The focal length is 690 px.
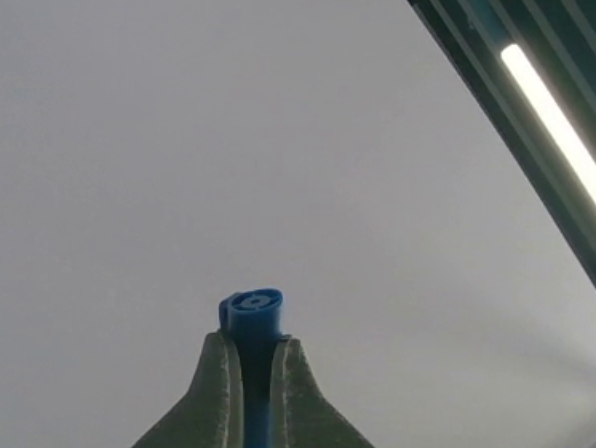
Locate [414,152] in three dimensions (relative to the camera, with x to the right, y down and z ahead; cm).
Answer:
(15.6, -9.5, 93.9)

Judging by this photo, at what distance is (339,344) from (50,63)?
50.4 centimetres

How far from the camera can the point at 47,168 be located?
0.82 m

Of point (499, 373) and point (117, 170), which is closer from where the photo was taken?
point (117, 170)

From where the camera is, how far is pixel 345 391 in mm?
883

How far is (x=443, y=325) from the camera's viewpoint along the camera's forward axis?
92.4cm

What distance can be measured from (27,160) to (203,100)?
0.23 metres

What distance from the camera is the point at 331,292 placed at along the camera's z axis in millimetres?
892

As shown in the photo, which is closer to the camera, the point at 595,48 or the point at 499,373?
the point at 499,373

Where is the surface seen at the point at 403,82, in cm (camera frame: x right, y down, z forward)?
(14.1, -19.0, 94.4)

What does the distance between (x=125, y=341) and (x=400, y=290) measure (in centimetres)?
36.1

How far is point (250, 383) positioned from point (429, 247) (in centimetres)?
84.1

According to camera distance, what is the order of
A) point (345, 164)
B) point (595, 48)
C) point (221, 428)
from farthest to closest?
point (595, 48)
point (345, 164)
point (221, 428)

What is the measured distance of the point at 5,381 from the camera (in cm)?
78.6

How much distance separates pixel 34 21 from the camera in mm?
840

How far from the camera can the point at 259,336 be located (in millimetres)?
141

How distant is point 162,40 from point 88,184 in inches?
8.08

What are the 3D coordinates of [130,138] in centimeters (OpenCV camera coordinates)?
(-20.9, -10.5, 85.2)

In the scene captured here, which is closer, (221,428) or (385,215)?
(221,428)

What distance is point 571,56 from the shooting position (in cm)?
267.1

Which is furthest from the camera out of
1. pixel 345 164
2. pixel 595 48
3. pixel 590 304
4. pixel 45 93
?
pixel 595 48

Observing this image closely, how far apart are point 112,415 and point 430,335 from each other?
1.387 ft

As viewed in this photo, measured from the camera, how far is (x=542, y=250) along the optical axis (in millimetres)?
969
